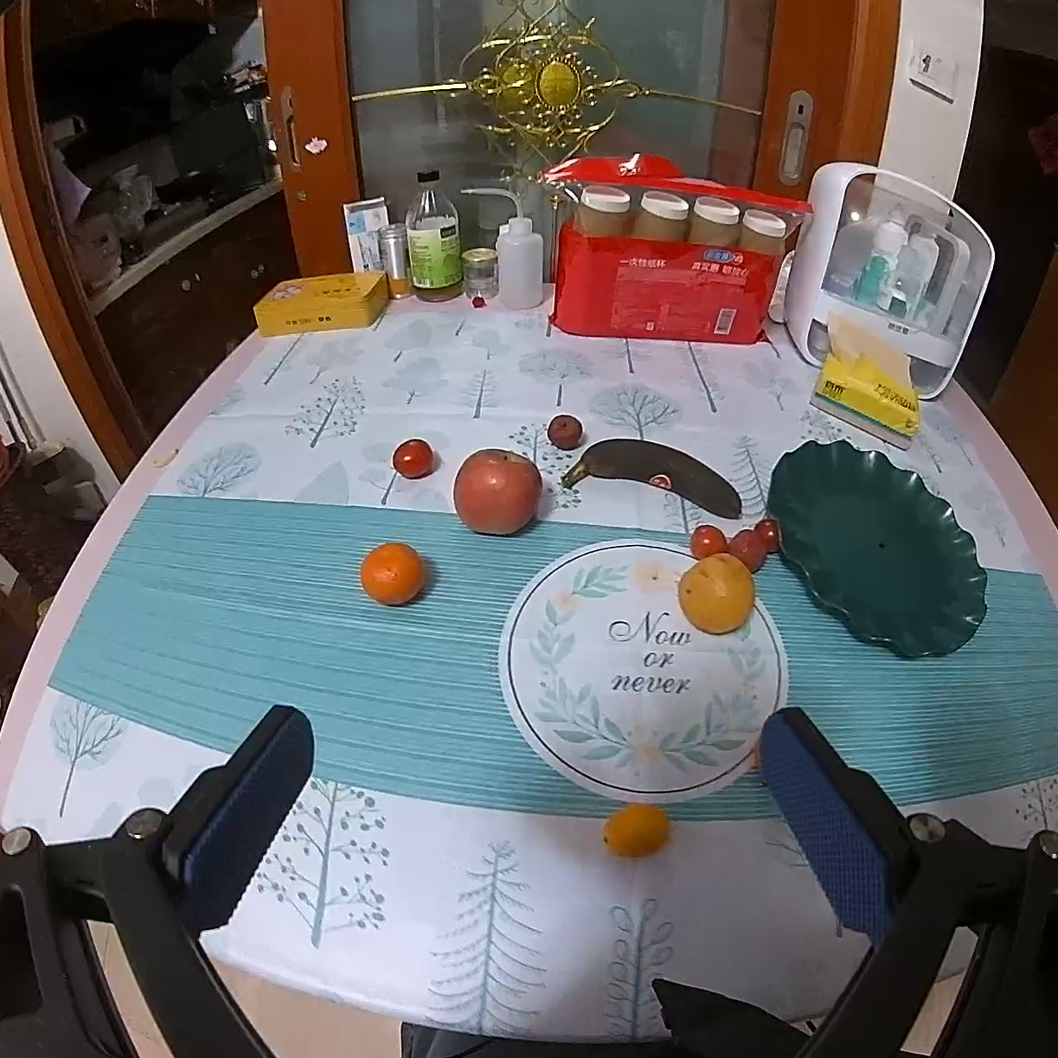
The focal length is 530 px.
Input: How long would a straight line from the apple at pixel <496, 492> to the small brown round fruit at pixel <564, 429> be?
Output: Approx. 12.2 centimetres
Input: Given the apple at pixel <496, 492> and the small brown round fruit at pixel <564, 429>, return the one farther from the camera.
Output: The small brown round fruit
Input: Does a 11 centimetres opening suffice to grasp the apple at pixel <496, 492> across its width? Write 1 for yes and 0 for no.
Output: 1
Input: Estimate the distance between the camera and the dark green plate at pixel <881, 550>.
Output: Approx. 40.3 centimetres
